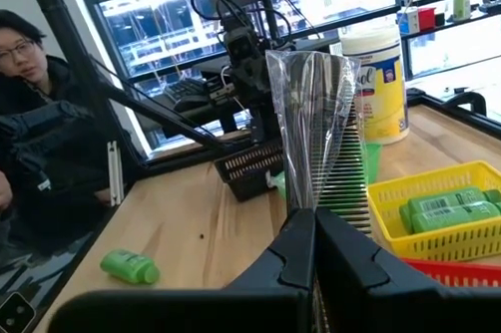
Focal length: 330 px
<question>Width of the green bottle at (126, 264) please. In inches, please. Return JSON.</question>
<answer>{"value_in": 1.4}</answer>
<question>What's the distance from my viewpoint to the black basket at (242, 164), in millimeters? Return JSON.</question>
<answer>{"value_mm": 665}</answer>
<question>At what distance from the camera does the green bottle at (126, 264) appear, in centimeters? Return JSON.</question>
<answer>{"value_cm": 44.4}</answer>
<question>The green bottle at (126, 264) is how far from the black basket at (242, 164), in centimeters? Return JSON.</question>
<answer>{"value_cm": 29.1}</answer>
